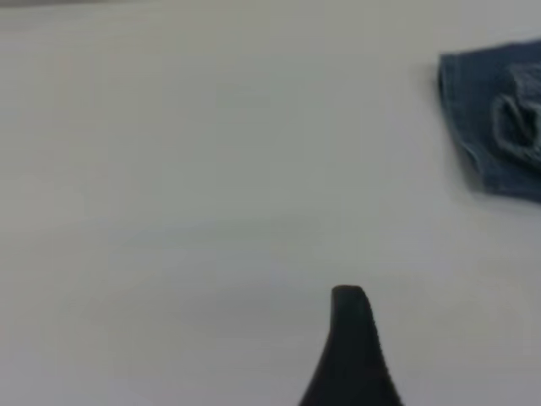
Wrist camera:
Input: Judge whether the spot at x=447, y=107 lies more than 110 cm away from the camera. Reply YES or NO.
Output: NO
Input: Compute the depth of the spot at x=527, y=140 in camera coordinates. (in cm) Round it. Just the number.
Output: 50
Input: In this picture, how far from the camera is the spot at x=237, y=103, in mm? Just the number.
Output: 585
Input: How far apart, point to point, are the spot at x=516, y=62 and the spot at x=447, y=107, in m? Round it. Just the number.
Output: 0.10
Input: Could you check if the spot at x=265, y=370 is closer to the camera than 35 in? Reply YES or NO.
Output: YES
